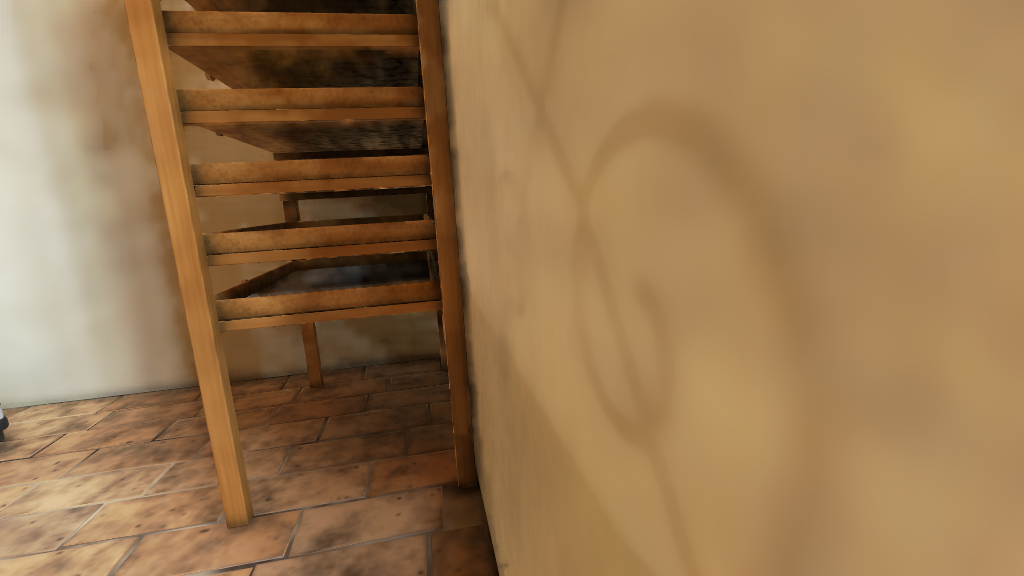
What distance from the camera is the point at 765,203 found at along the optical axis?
0.290 ft

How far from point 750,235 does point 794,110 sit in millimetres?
24

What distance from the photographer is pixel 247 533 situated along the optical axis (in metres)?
0.782

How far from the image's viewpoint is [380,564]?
0.696 metres

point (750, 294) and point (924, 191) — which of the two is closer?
point (924, 191)

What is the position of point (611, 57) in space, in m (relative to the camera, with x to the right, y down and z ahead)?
(0.032, -0.074, 0.148)

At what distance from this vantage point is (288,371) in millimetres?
1526

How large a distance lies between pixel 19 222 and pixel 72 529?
1000mm

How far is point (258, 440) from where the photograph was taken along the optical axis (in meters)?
1.101

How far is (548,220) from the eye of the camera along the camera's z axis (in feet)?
0.782

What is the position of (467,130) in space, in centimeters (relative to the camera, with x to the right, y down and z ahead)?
(-5.3, -18.7, 54.8)

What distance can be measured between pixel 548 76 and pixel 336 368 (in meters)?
1.518

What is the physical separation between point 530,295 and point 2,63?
1781 millimetres

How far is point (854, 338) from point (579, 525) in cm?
19.8

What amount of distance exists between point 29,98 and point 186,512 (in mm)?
1253

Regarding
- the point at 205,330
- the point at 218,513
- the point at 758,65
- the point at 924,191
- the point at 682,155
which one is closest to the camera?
the point at 924,191

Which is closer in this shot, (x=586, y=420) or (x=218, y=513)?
(x=586, y=420)

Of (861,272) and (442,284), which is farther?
(442,284)

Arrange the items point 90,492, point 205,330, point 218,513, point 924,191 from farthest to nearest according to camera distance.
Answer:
1. point 90,492
2. point 218,513
3. point 205,330
4. point 924,191

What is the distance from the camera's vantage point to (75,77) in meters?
1.275

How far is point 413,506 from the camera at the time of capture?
82.6 centimetres

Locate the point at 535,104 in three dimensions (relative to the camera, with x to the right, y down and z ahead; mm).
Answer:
(12, -97, 242)

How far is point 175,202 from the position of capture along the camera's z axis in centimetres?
69.2
